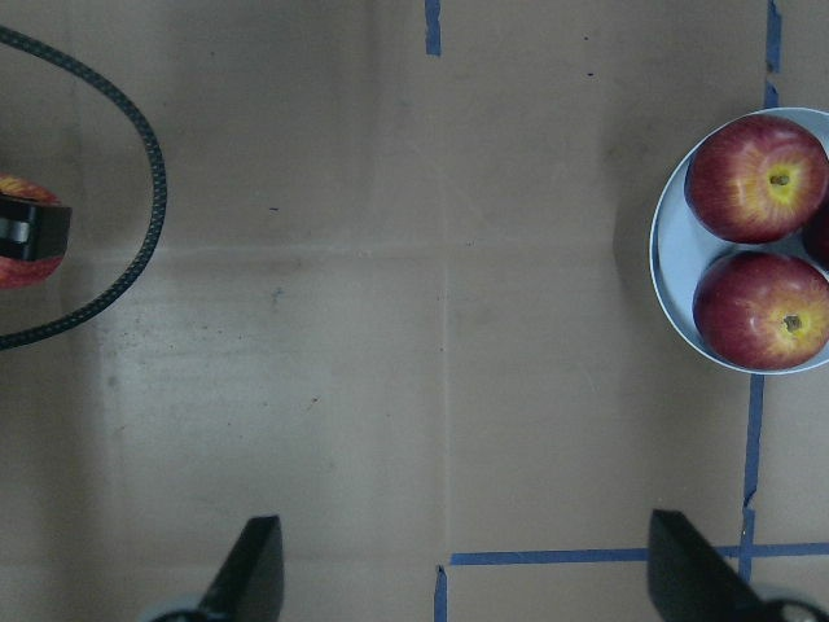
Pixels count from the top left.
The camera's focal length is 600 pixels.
If this photo were rotated 180 degrees, would the apple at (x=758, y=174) end up left of centre?
[A] no [B] yes
Answer: B
Is the apple closer to the left or right edge of the photo?
[A] left [B] right
Answer: B
